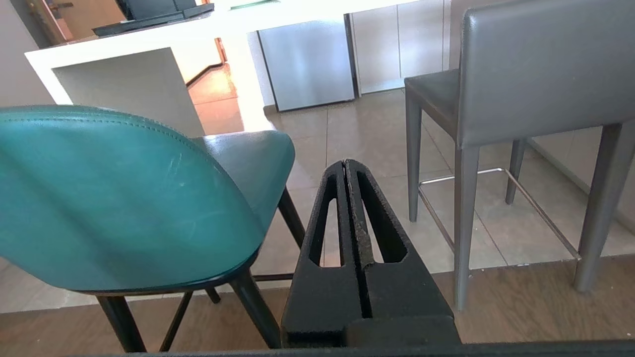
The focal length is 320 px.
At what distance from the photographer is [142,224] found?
0.371 meters

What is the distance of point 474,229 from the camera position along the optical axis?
3.949ft

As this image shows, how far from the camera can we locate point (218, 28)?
0.681 metres

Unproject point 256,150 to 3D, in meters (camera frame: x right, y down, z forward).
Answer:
(-0.133, -0.064, 0.651)

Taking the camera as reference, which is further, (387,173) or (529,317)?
(387,173)

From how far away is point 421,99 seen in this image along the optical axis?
894mm

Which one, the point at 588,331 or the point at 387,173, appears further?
the point at 387,173

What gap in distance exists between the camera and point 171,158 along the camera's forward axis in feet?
1.104

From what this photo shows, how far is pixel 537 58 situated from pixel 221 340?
1108 mm

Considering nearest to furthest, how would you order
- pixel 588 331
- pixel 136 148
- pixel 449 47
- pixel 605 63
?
1. pixel 136 148
2. pixel 605 63
3. pixel 588 331
4. pixel 449 47

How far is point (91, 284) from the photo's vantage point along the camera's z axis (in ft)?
1.530

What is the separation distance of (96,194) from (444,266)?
1.044 metres

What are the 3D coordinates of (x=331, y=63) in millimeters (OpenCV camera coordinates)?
(73, -887, 2387)

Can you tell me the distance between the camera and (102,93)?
886mm

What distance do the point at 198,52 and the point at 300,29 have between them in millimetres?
2677

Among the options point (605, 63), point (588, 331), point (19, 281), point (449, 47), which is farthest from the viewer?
point (449, 47)

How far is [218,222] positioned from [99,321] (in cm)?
109.8

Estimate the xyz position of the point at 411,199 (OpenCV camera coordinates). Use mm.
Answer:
(349, 70, 1243)

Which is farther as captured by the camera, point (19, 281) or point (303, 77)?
point (303, 77)

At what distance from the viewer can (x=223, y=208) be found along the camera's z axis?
0.414 metres

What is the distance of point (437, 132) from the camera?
1874mm

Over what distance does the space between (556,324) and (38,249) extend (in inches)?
45.40

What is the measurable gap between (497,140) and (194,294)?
1.103 metres
